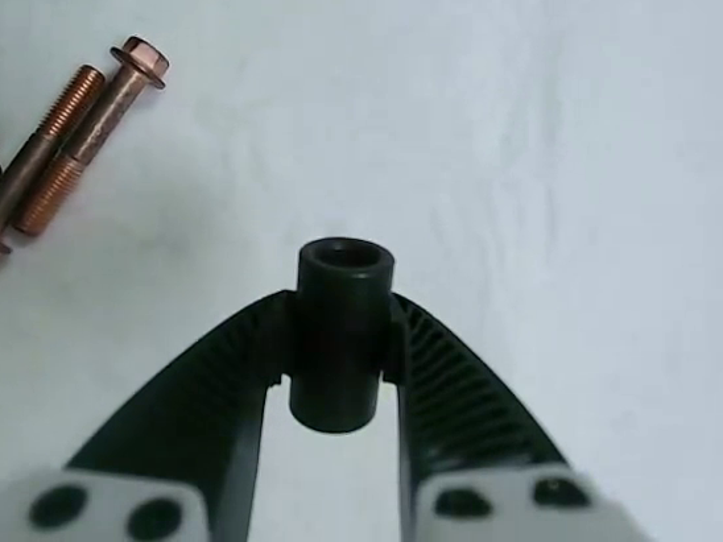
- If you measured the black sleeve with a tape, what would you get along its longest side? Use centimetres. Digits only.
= 4.3
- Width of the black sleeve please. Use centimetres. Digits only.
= 2.2
